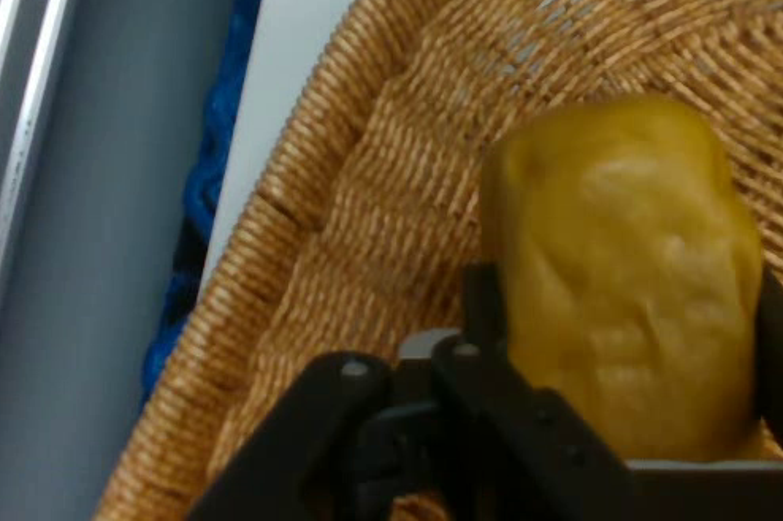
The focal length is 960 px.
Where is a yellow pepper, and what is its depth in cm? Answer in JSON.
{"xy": [620, 235], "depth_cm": 15.6}
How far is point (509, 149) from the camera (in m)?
0.175
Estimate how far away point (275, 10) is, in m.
0.329
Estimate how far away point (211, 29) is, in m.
0.625
